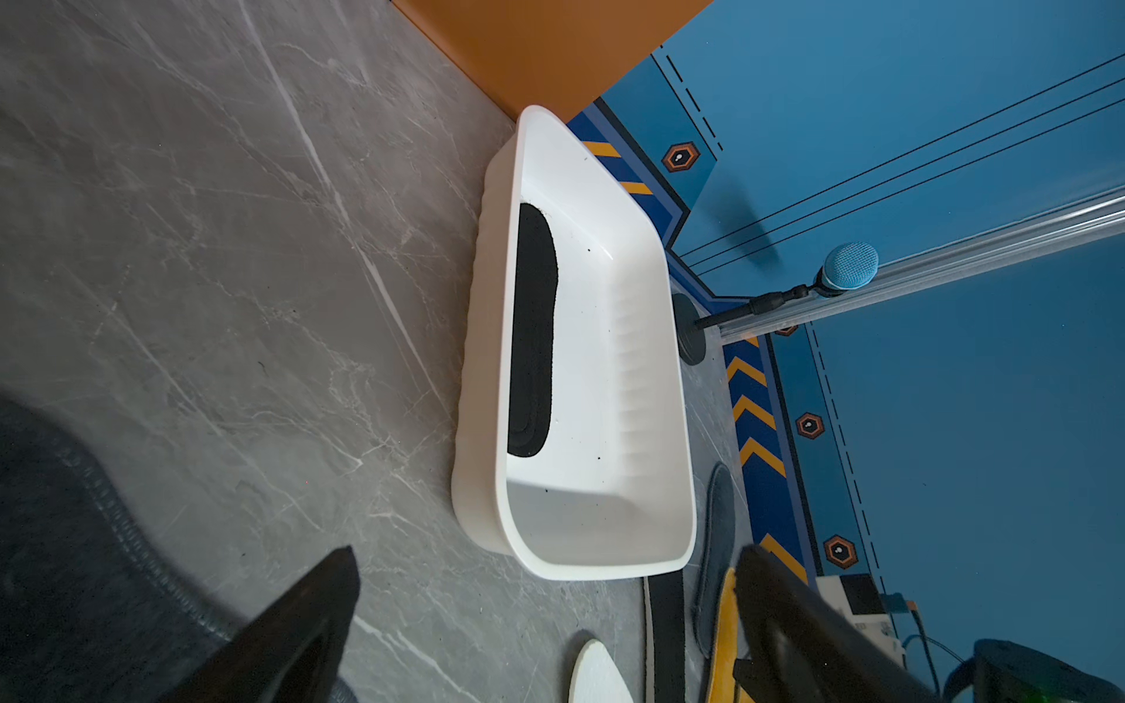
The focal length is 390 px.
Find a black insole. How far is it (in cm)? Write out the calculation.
Location: (537, 265)
Edges: (526, 456), (540, 211)
Apparent span = √((540 − 526)² + (456 − 211)²) = 245 px
Physical span ≈ 22.9 cm
Depth = focal length × physical span ÷ apparent span = 390 × 22.9 ÷ 245 = 36.5 cm
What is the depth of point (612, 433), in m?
0.42
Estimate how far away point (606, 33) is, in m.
0.38
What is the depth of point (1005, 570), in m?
0.52
